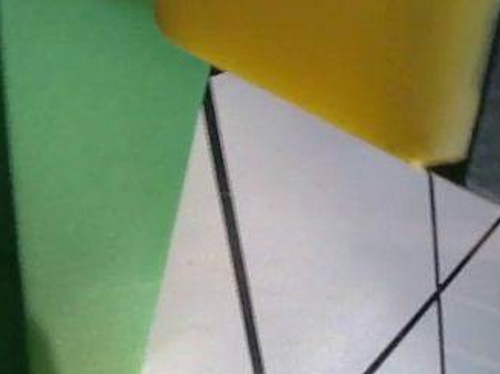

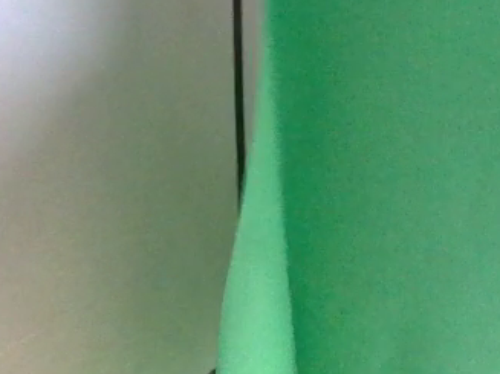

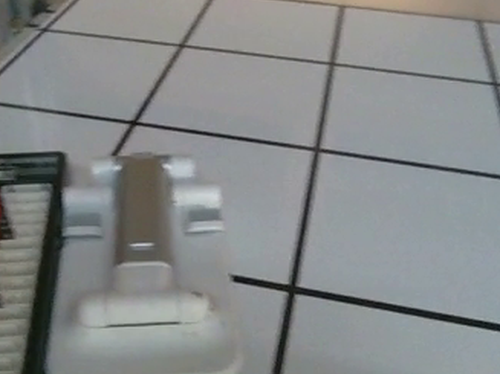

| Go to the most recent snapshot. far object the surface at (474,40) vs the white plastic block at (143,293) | The surface at (474,40). |
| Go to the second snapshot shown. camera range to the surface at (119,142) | 10.4 cm. |
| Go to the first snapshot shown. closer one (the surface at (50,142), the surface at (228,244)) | The surface at (50,142). |
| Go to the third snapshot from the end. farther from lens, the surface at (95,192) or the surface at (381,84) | The surface at (95,192). |
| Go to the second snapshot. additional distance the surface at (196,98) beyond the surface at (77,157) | 2.7 cm. |
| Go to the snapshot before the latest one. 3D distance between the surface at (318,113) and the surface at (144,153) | 3.2 cm. |
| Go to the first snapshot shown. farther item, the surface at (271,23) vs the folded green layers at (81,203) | The folded green layers at (81,203). |
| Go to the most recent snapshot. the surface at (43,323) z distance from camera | 20.2 cm. |
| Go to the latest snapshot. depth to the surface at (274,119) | 34.6 cm. |
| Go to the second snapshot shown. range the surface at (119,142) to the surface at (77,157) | 1.0 cm. |
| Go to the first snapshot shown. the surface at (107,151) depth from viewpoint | 9.3 cm. |
